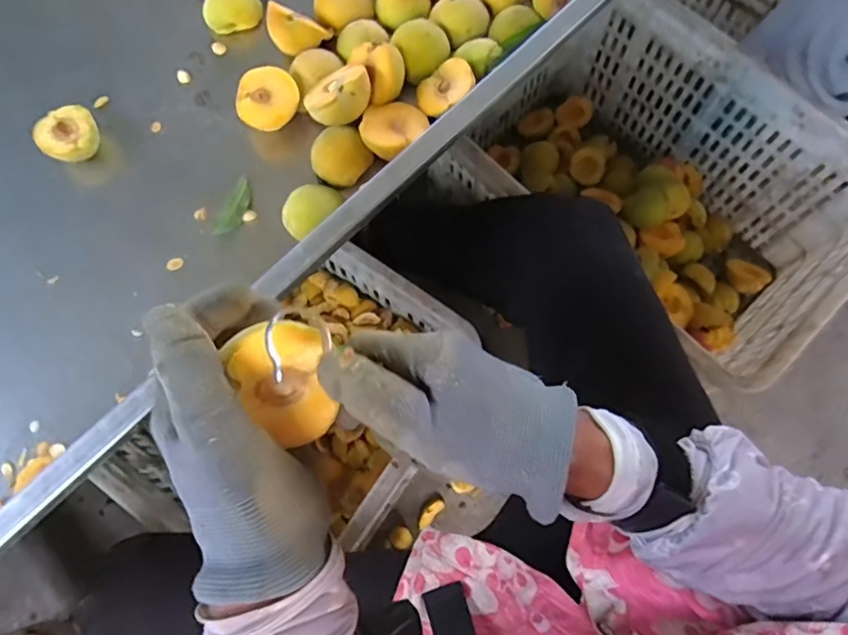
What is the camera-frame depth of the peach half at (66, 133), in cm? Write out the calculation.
Opposite edges: (31, 135), (100, 135)
Physical size across the view ≈ 6.6 cm
Size in pixels = 100 - 31 = 69 px
Focal length ≈ 550 px
Depth = focal length * physical size / size in pixels = 550 * 6.6 / 69 = 52.6 cm
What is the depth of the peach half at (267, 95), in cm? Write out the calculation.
Opposite edges: (266, 65), (266, 132)
Physical size across the view ≈ 6.4 cm
Size in pixels = 132 - 65 = 67 px
Depth = focal length * physical size / size in pixels = 550 * 6.4 / 67 = 52.5 cm
